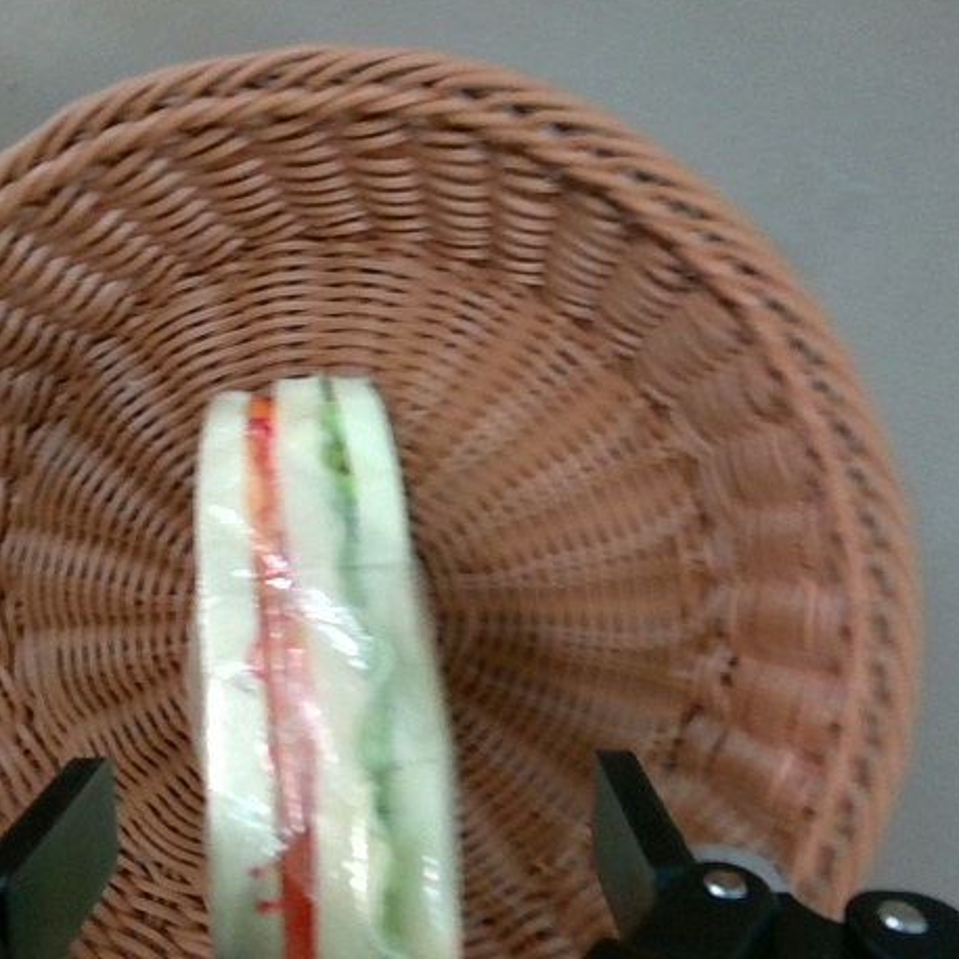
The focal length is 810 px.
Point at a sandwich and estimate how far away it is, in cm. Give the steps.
Position in the image: (323, 687)
Opposite edges: (195, 679), (436, 663)
Span in pixels = sqrt((436 - 195)^2 + (679 - 663)^2) = 242 px
Real span ≈ 5.3 cm
Distance from the camera = focal length * real span / span in pixels = 810 * 5.3 / 242 = 17.7 cm
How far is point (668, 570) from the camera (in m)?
0.24
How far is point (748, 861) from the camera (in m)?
0.10
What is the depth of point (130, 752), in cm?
25.9
